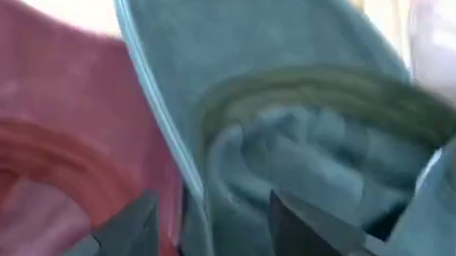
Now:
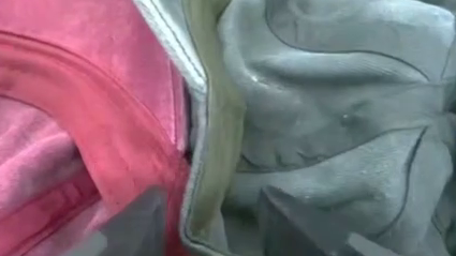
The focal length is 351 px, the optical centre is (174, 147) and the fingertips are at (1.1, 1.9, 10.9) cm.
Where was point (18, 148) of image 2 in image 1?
[50, 227]
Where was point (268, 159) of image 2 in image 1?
out of view
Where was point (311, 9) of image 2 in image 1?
[275, 150]
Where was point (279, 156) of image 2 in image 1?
out of view
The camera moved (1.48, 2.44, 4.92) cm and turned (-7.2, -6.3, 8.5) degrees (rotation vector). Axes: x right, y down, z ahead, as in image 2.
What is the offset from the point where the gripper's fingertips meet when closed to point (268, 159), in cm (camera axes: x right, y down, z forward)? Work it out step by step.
Match in image 1: out of view, so can't triangulate
Depth by eye ≈ 12.3 cm
Right of the camera = (x - centre x) * depth / focal length = (268 - 174) * 12.3 / 351 = 3.3 cm
Down from the camera = (y - centre y) * depth / focal length = (159 - 147) * 12.3 / 351 = 0.4 cm
Offset = (right, down, depth) - fingertips = (3.3, 0.4, 12.3) - (1.1, 1.9, 10.9) = (2.2, -1.5, 1.4) cm
Between the fingers? no
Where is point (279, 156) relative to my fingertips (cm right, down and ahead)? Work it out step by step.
Match in image 1: out of view, so can't triangulate
Depth by eye ≈ 12.2 cm
Right of the camera = (x - centre x) * depth / focal length = (279 - 174) * 12.2 / 351 = 3.6 cm
Down from the camera = (y - centre y) * depth / focal length = (156 - 147) * 12.2 / 351 = 0.3 cm
Offset = (right, down, depth) - fingertips = (3.6, 0.3, 12.2) - (1.1, 1.9, 10.9) = (2.5, -1.6, 1.3) cm
Between the fingers? no
